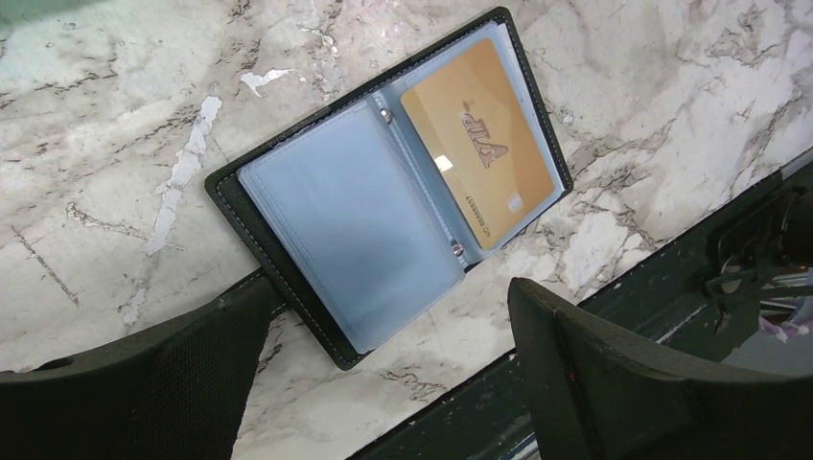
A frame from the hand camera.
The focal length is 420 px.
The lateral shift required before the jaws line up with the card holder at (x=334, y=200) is 2.4 cm to the left.
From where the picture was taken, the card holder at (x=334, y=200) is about 17.0 cm away.
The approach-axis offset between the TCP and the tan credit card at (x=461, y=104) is 8.3 cm.
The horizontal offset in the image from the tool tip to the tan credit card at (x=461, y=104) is 3.1 cm to the right.
